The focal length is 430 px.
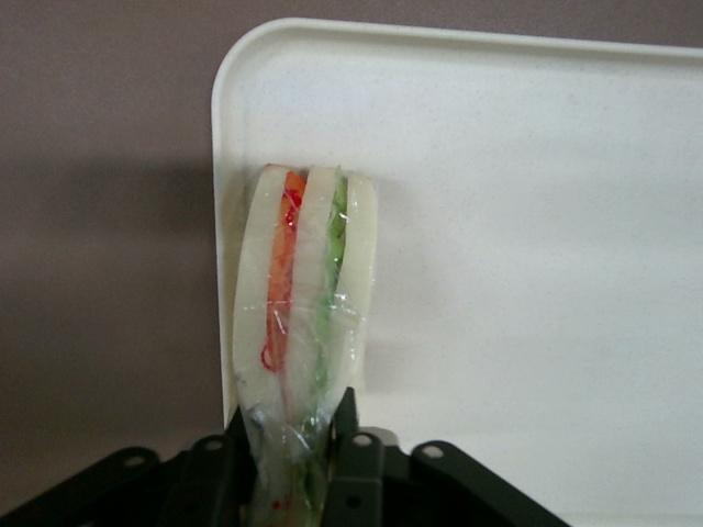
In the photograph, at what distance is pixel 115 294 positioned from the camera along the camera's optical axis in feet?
0.668

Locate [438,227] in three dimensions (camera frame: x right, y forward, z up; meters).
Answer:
(0.039, 0.200, 0.019)

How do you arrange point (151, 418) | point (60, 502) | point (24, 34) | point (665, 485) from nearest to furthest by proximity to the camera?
point (60, 502) < point (24, 34) < point (151, 418) < point (665, 485)

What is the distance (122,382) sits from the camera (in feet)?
0.712

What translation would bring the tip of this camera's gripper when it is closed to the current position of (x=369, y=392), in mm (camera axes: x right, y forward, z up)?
(20, 58, -12)

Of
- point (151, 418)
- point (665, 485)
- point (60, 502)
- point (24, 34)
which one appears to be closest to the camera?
point (60, 502)

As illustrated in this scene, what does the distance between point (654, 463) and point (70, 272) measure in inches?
12.97

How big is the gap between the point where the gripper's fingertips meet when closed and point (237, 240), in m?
0.085

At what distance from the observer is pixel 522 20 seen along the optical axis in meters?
0.177

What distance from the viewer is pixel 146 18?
0.171 metres

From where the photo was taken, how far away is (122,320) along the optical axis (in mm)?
207

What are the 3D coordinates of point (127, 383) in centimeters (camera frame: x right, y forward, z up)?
(-11.6, 21.7, -5.9)

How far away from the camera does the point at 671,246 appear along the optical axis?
0.686ft

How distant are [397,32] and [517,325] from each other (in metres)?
0.148

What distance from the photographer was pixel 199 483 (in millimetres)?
94

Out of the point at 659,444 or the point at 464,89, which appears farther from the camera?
the point at 659,444

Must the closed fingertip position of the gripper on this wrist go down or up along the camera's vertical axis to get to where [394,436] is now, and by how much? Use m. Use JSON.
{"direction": "down", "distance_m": 0.035}

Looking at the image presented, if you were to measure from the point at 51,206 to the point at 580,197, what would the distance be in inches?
9.57

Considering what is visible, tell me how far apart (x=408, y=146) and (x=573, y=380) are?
0.501ft

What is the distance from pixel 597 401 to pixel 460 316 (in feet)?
0.311

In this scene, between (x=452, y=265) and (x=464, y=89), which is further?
(x=452, y=265)

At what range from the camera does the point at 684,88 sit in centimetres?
18.9

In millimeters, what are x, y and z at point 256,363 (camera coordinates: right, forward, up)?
(-30, 129, -29)

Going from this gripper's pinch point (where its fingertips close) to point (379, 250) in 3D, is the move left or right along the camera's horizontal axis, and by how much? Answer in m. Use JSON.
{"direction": "right", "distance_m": 0.024}

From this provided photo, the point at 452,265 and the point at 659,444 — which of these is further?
the point at 659,444

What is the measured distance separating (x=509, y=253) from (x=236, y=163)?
0.133 m

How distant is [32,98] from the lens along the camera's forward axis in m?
0.177
